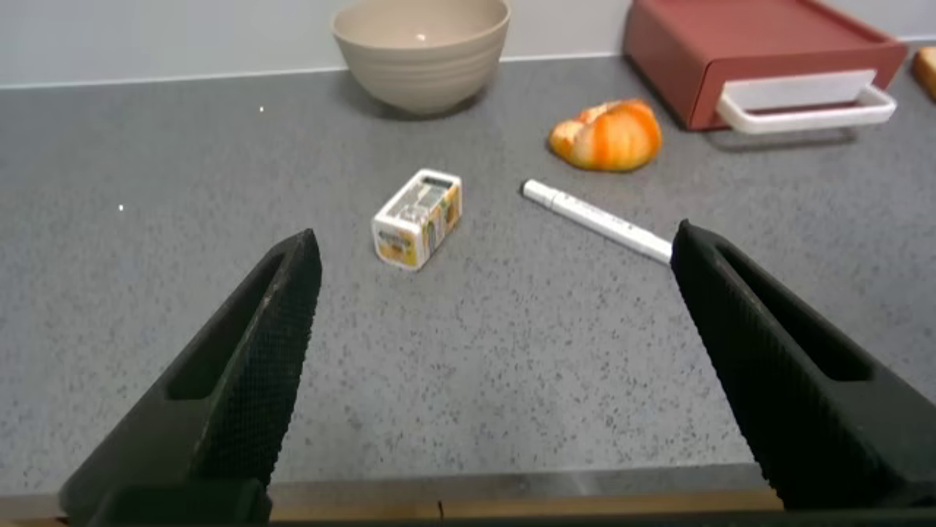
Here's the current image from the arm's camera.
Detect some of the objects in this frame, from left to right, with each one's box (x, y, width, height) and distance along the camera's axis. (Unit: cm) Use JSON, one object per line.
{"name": "beige bowl", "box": [332, 0, 178, 114], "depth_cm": 46.2}
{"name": "small white box", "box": [371, 168, 91, 103], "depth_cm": 35.7}
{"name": "white marker", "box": [521, 180, 150, 85], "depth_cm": 39.4}
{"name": "orange bread roll", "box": [548, 100, 115, 71], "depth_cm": 43.4}
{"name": "brown object", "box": [624, 0, 283, 130], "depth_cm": 48.2}

